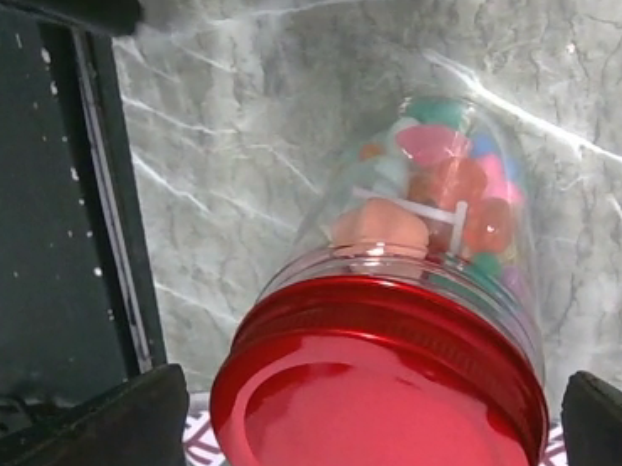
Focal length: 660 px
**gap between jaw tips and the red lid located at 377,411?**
Looks like 2.6 centimeters.

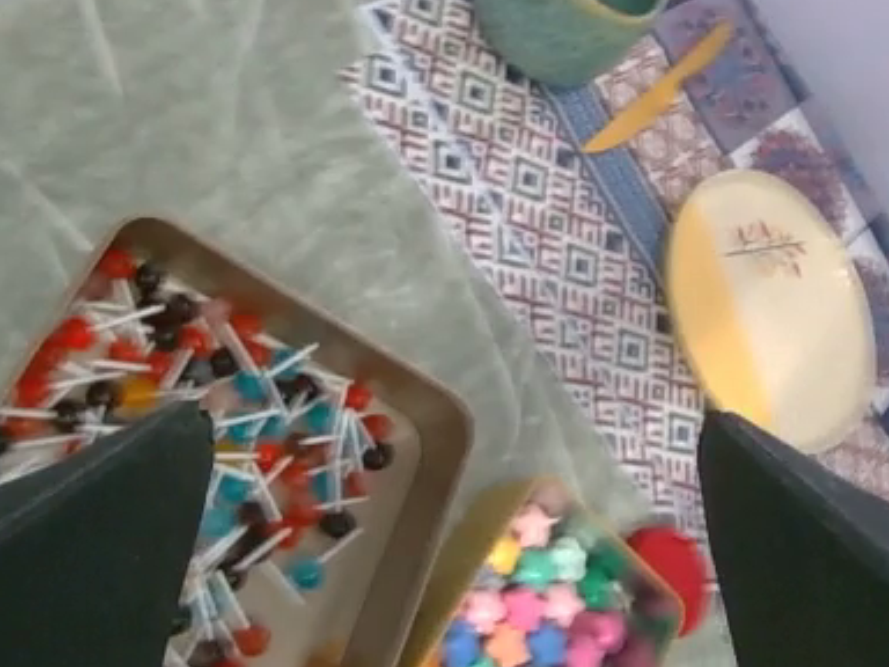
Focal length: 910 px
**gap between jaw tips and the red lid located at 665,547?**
Looks like 40.6 centimeters.

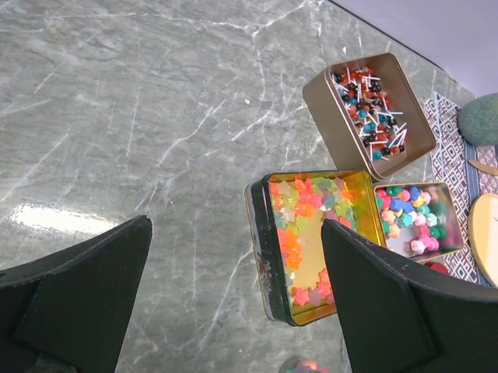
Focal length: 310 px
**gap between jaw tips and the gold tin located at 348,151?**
Looks like 33.6 centimeters.

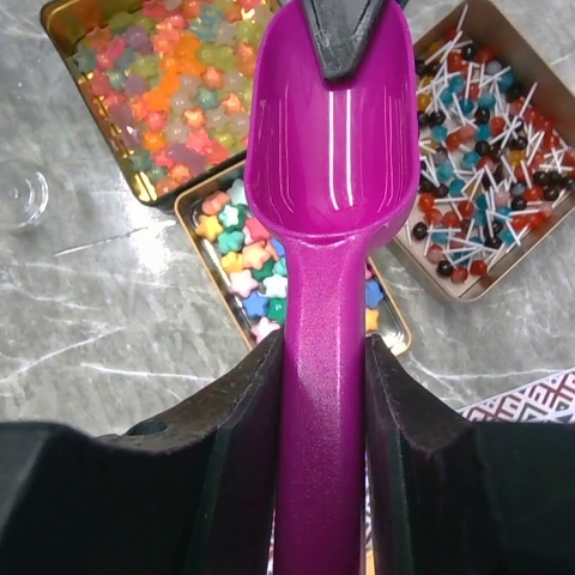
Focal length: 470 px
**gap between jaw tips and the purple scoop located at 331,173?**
Looks like 6.9 centimeters.

